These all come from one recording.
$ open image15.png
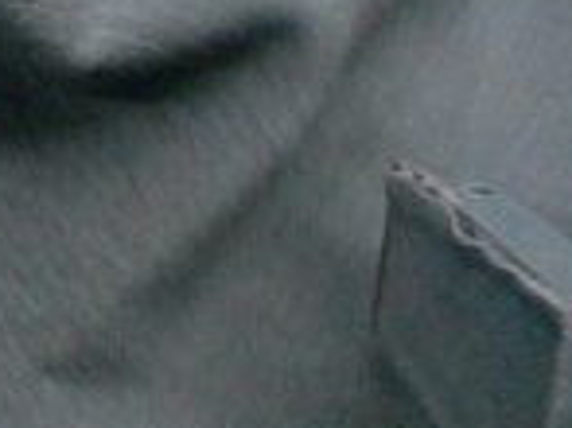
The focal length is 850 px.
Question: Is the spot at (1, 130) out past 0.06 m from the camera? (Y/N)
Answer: Y

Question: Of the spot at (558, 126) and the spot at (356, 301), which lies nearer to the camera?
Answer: the spot at (356, 301)

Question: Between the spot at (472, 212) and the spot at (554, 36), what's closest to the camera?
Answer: the spot at (472, 212)

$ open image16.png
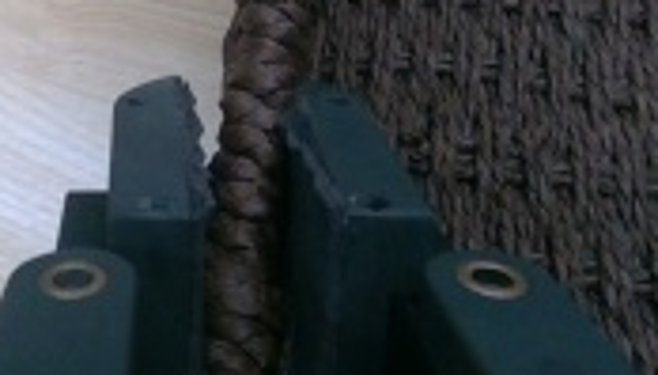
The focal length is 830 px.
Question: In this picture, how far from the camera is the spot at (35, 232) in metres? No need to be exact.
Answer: 0.21 m

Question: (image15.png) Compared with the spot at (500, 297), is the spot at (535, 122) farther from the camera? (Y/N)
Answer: Y

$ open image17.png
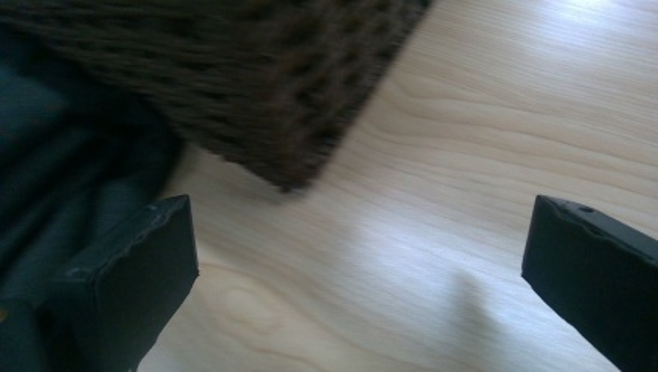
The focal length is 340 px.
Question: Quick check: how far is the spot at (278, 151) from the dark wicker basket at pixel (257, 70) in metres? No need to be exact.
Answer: 0.03 m

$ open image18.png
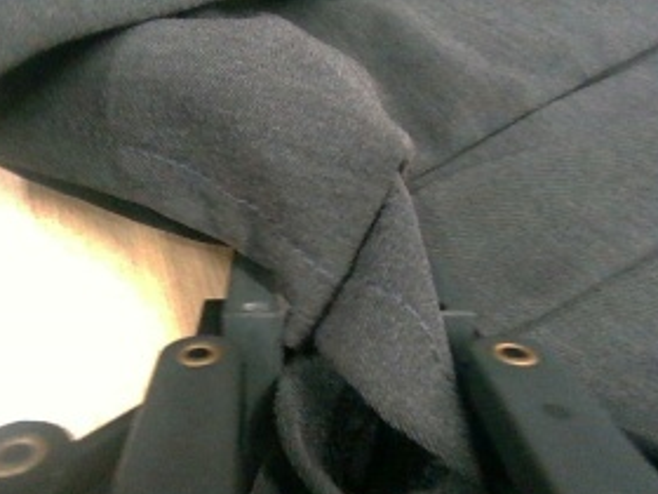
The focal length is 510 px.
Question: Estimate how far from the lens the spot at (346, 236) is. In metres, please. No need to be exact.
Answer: 0.08 m

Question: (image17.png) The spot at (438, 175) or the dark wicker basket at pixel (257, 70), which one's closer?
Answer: the dark wicker basket at pixel (257, 70)

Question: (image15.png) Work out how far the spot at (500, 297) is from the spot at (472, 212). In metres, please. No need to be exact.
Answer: 0.01 m

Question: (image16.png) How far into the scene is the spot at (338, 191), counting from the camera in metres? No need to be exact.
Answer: 0.08 m

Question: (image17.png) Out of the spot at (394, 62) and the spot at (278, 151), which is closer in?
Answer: the spot at (278, 151)

